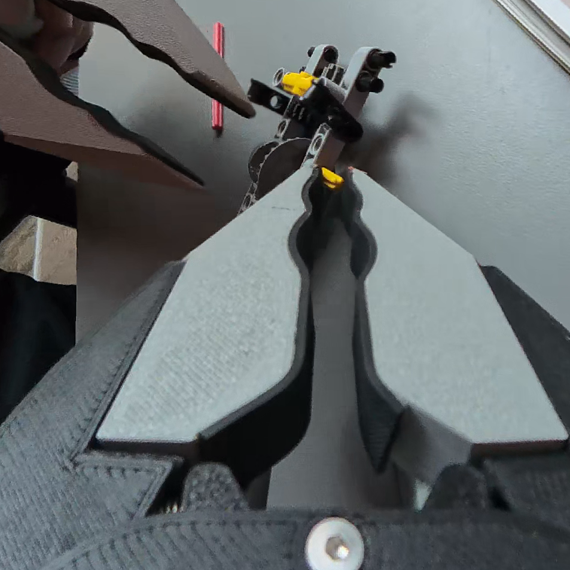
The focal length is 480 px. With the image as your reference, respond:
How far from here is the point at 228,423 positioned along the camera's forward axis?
0.231 feet

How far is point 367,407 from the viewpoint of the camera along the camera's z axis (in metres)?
0.078

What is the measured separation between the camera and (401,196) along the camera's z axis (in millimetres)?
149

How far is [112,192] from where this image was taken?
0.289 meters

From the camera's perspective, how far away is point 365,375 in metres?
0.076

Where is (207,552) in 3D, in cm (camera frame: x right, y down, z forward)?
(-0.7, 2.7, 5.5)

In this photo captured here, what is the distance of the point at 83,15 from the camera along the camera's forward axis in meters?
0.160

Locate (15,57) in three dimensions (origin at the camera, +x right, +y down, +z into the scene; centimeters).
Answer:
(-8.4, -7.4, 15.3)

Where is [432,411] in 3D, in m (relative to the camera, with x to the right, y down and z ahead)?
(0.021, 0.017, 0.069)

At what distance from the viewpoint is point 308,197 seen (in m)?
0.116

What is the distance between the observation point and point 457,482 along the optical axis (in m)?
0.061

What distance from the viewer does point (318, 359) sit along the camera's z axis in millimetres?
163
